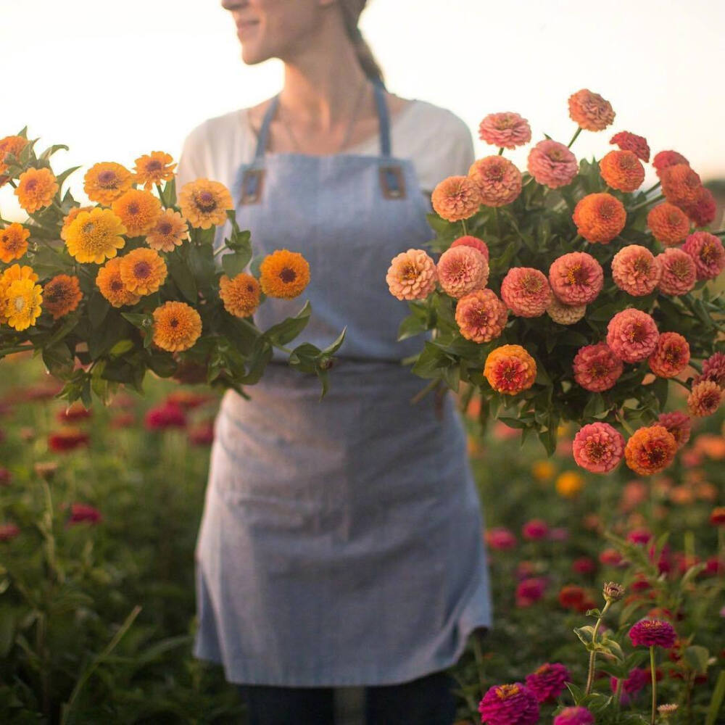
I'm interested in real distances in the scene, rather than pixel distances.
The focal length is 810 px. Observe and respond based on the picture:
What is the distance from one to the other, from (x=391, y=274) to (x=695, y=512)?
6.68ft

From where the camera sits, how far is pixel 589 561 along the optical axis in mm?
2281

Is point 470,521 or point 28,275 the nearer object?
point 28,275

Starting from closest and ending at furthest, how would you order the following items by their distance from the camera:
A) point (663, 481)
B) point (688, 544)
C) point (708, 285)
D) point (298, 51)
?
point (708, 285) → point (298, 51) → point (688, 544) → point (663, 481)

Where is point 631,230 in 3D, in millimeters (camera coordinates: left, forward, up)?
(-343, 1032, 169)

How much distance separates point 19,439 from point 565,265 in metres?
2.24

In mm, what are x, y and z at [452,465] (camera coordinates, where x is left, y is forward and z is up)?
(-167, 1508, -192)

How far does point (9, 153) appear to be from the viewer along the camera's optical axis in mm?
1007

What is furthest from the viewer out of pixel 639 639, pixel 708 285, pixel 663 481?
pixel 663 481

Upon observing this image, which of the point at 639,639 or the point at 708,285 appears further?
the point at 708,285

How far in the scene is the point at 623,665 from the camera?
924 millimetres

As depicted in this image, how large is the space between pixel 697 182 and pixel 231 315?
609mm

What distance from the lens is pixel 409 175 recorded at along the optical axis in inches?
55.6

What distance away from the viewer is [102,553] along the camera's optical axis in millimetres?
1759

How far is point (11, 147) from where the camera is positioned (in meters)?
1.01

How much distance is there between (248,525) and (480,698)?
0.55 meters

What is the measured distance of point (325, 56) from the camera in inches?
57.5

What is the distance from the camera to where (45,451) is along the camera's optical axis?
2.29 m

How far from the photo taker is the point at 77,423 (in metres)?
2.32

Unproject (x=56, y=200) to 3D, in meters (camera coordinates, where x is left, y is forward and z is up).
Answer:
(0.38, 1.01, 0.20)

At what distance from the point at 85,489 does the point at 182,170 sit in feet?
3.51

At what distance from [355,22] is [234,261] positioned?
73 cm

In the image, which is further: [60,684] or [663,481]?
[663,481]
